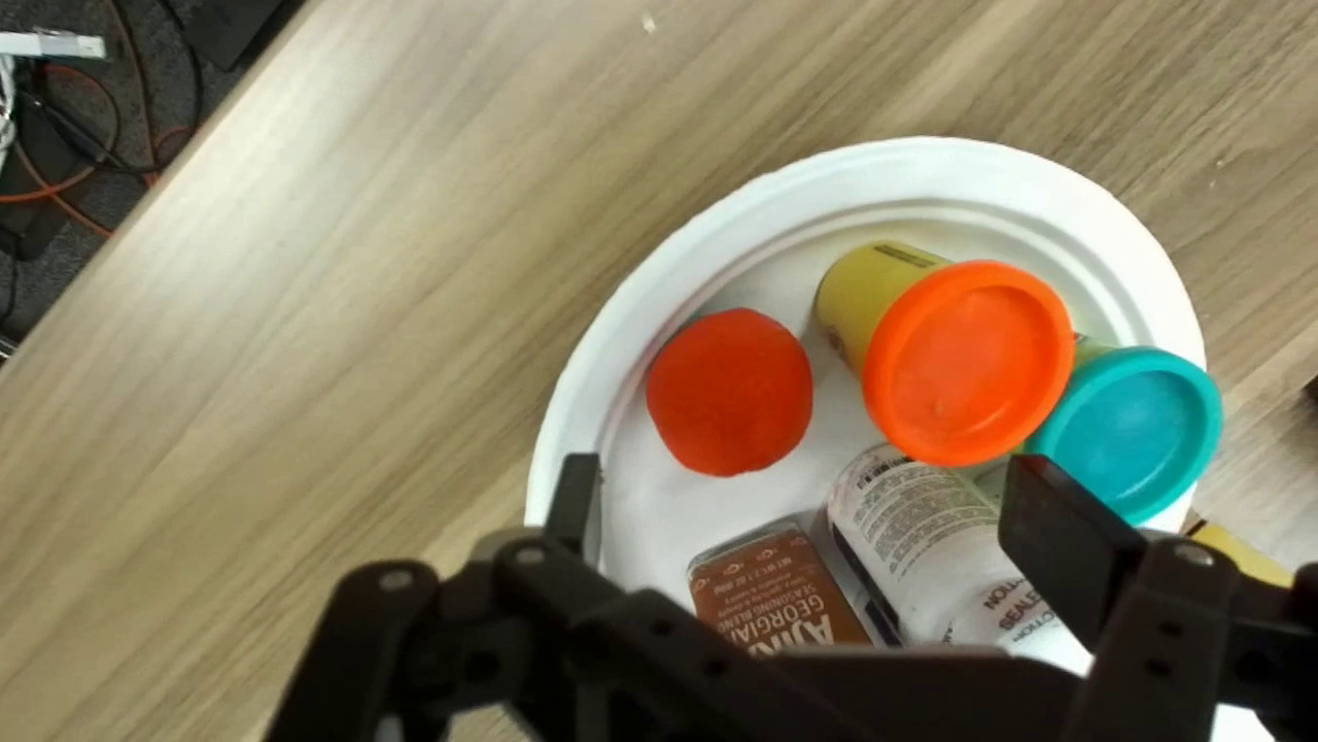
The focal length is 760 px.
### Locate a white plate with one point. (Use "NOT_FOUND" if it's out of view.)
(660, 506)

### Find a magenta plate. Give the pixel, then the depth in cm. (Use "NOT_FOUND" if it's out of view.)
NOT_FOUND

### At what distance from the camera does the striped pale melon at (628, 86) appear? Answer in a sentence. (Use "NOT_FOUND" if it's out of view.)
NOT_FOUND

